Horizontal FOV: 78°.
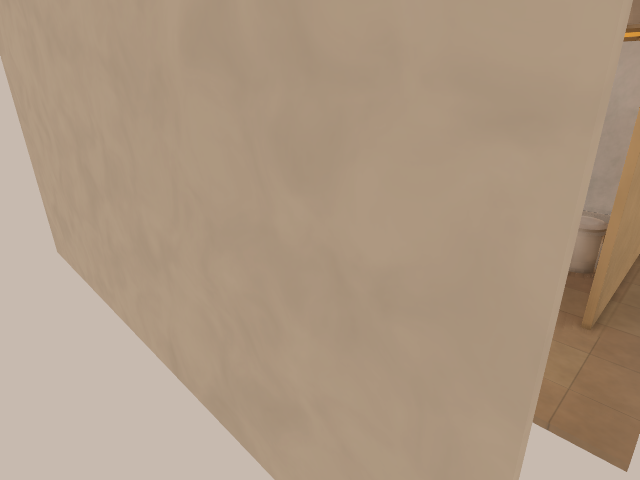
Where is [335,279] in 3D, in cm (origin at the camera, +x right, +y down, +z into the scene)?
(4.4, 11.3, 113.3)

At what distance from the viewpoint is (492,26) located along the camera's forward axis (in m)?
0.664

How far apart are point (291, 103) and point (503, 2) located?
22.16 inches

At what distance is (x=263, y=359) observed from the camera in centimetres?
158.6

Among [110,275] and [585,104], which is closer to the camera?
[585,104]

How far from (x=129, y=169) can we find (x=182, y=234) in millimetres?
566

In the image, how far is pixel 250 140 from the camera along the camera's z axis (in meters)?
1.242

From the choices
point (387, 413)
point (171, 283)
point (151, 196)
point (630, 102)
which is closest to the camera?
point (387, 413)

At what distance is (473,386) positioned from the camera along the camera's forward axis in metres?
0.893

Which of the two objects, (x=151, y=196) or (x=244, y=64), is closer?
(x=244, y=64)

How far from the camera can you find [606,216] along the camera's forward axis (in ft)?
12.371

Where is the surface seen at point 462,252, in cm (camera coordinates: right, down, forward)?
(29.5, 2.6, 82.1)

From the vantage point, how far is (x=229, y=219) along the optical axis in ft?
4.830

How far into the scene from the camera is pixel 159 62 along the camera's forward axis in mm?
1525

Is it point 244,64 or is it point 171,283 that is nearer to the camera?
point 244,64

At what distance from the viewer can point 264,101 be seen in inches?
44.93

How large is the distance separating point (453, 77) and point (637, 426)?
2.333 meters

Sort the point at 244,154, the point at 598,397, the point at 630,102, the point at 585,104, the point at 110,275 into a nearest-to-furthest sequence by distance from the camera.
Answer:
the point at 585,104
the point at 244,154
the point at 598,397
the point at 110,275
the point at 630,102

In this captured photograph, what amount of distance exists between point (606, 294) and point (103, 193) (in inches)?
143.64

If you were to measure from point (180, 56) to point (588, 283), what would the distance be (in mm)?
3712

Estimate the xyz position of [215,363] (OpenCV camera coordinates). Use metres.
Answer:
(-0.517, 0.612, 1.964)

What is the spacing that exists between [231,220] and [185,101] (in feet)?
1.546

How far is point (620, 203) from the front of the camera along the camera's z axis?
252.9cm
